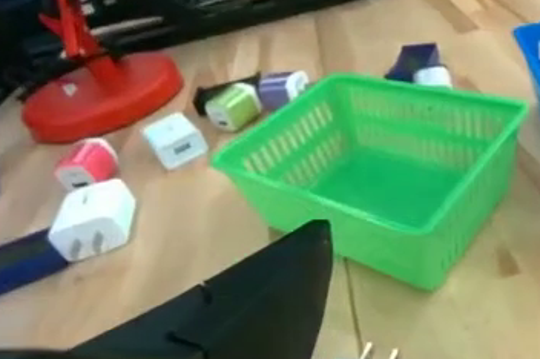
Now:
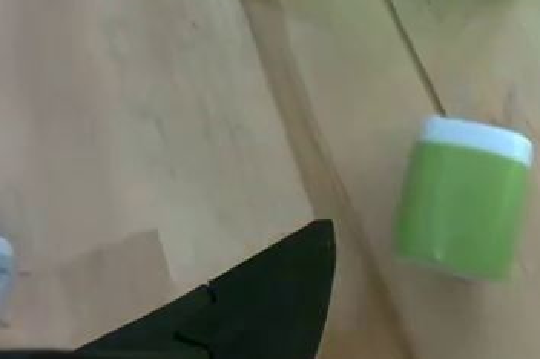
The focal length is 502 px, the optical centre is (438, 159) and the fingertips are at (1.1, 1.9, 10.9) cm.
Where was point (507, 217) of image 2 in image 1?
out of view
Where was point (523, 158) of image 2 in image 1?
out of view
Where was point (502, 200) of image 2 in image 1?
out of view
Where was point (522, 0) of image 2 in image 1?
[433, 303]
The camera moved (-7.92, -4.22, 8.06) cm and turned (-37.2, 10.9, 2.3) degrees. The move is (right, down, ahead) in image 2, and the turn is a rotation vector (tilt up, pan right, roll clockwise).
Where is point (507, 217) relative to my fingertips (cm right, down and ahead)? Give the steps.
In image 1: out of view, so can't triangulate
Depth ≈ 11.8 cm
Right of the camera = (x − centre x) × depth ÷ focal length = (507 − 438) × 11.8 ÷ 502 = 1.6 cm
Down from the camera = (y − centre y) × depth ÷ focal length = (217 − 159) × 11.8 ÷ 502 = 1.4 cm
From the fingertips = (right, down, depth) − fingertips = (1.6, 1.4, 11.8) − (1.1, 1.9, 10.9) = (0.5, -0.5, 0.9) cm
Would the fingertips close on that exact spot? maybe
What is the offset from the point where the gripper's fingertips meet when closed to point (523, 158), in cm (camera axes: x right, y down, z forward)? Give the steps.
In image 1: out of view, so can't triangulate
Depth ≈ 12.2 cm
Right of the camera = (x − centre x) × depth ÷ focal length = (523 − 438) × 12.2 ÷ 502 = 2.1 cm
Down from the camera = (y − centre y) × depth ÷ focal length = (158 − 159) × 12.2 ÷ 502 = 0.0 cm
From the fingertips = (right, down, depth) − fingertips = (2.1, 0.0, 12.2) − (1.1, 1.9, 10.9) = (1.0, -1.9, 1.3) cm
Would the fingertips close on that exact spot? no
